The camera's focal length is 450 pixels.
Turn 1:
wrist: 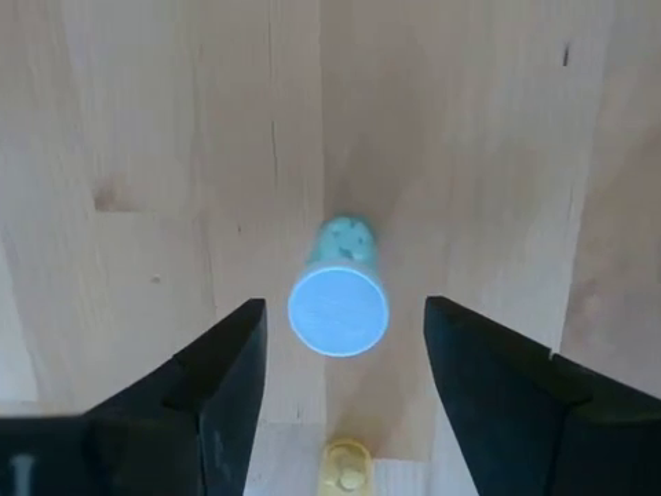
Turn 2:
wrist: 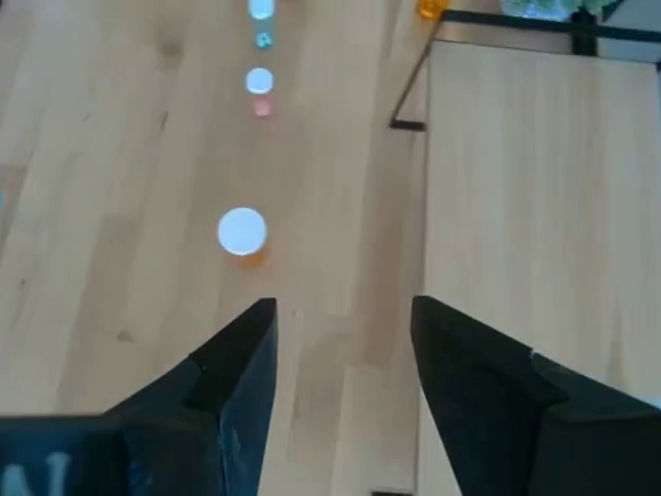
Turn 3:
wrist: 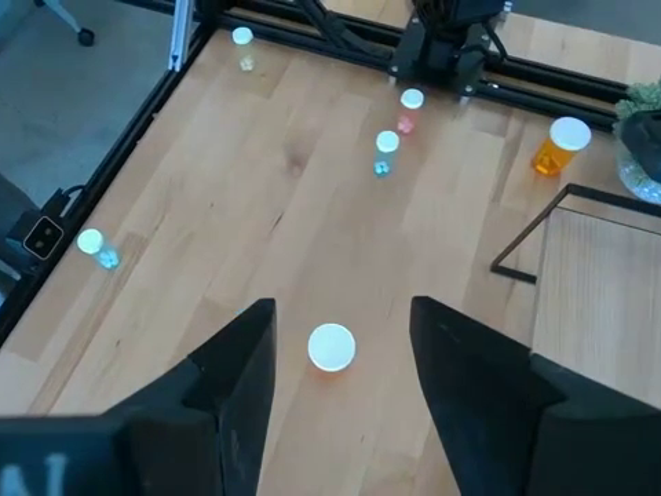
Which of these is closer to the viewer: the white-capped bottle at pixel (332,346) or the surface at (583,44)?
the white-capped bottle at pixel (332,346)
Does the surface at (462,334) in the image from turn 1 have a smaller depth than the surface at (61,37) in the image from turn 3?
yes
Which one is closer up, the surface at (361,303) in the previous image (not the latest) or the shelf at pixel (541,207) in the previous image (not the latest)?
the shelf at pixel (541,207) in the previous image (not the latest)
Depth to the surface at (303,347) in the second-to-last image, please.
0.461 m
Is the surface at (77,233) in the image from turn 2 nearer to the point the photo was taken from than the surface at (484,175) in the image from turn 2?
no
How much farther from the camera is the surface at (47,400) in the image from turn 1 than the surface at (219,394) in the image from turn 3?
0.148 m
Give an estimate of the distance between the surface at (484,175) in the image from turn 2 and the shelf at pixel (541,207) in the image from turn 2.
0.051 m
